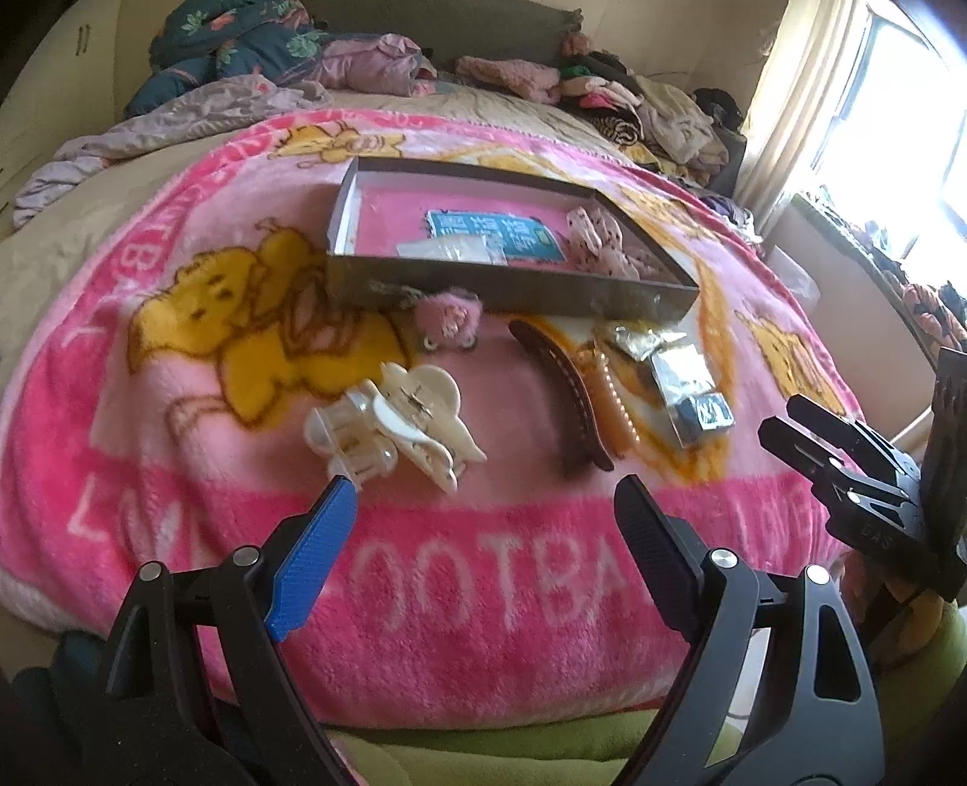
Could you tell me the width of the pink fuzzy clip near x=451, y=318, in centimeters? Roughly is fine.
4 centimeters

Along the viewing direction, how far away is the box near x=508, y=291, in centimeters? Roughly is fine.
24 centimeters

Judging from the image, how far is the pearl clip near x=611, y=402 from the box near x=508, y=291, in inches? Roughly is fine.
4 inches

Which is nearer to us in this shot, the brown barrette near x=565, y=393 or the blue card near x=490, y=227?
the brown barrette

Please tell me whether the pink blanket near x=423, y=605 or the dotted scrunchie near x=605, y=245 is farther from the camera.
the dotted scrunchie

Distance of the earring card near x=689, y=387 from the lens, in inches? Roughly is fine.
10 inches

